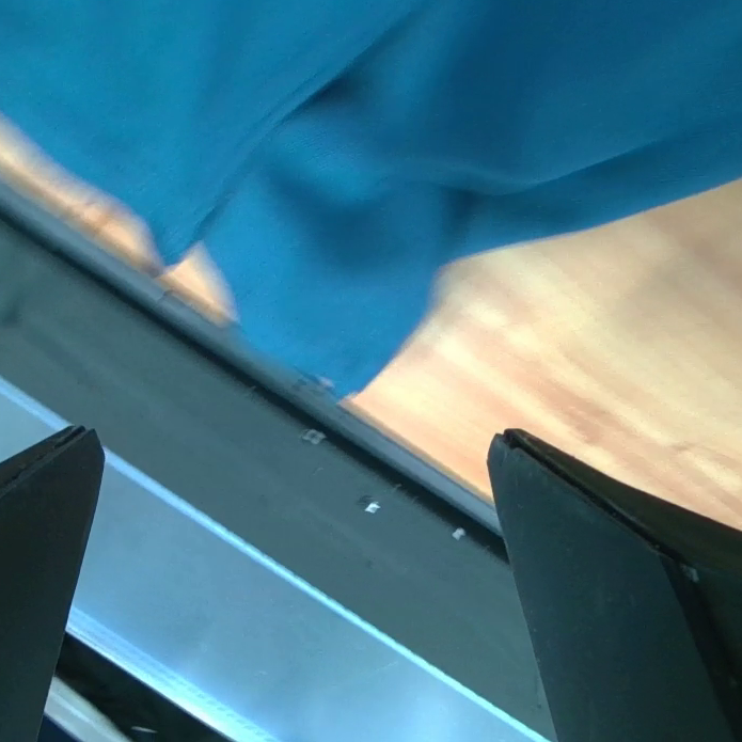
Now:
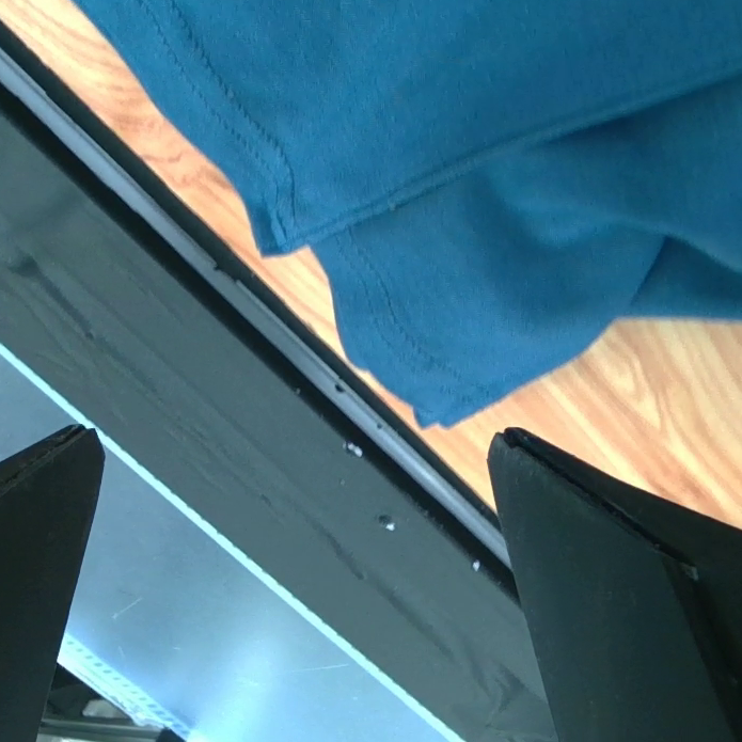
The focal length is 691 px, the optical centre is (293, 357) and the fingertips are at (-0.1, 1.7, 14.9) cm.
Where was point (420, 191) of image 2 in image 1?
[223, 184]
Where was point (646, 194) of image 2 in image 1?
[392, 142]
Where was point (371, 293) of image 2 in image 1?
[245, 276]
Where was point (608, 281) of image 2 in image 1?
[411, 225]
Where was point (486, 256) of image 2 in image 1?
[307, 225]
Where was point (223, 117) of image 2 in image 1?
[97, 155]
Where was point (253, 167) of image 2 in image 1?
[137, 191]
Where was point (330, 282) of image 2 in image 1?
[225, 276]
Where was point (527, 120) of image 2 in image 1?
[275, 100]
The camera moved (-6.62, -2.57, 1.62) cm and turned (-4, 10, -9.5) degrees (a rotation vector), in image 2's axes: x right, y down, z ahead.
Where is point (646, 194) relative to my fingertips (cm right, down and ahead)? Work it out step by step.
Match in image 1: (392, 142)
Lens distortion: small
With the camera's turn undone = (392, 142) rotated by (4, -10, 9.5) degrees = (311, 101)
Parallax in x = 311 − 646 = -335 px
Pixels from centre = 311 − 293 = 18 px
Depth = (focal length × move right − pixels from centre × move ahead) / parallax = (691 × (-6.62) − 18 × 1.62) / (-335) = (-4574.42 − 29.16) / (-335) = -4603.58 / (-335) = 13.7 cm
Right of the camera = (x − centre x) × depth / focal length = (646 − 293) × 13.7 / 691 = 7.0 cm
Down from the camera = (y − centre y) × depth / focal length = (194 − 357) × 13.7 / 691 = -3.2 cm
From the fingertips = (right, down, depth) − fingertips = (7.0, -3.2, 13.7) − (-0.1, 1.7, 14.9) = (7.1, -4.9, -1.2) cm
If I closed now, would that point be between the fingertips? no
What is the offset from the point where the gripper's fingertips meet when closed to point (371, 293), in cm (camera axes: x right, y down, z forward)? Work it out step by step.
Match in image 1: (245, 276)
Lens distortion: small
With the camera's turn undone = (245, 276) rotated by (4, -10, 9.5) degrees = (139, 207)
Parallax in x = 139 − 371 = -232 px
Pixels from centre = 139 − 293 = -154 px
Depth = (focal length × move right − pixels from centre × move ahead) / parallax = (691 × (-6.62) − (-154) × 1.62) / (-232) = (-4574.42 − (-249.48)) / (-232) = -4324.94 / (-232) = 18.6 cm
Right of the camera = (x − centre x) × depth / focal length = (371 − 293) × 18.6 / 691 = 2.1 cm
Down from the camera = (y − centre y) × depth / focal length = (293 − 357) × 18.6 / 691 = -1.7 cm
From the fingertips = (right, down, depth) − fingertips = (2.1, -1.7, 18.6) − (-0.1, 1.7, 14.9) = (2.2, -3.4, 3.7) cm
If I closed now, would that point be between the fingertips? no
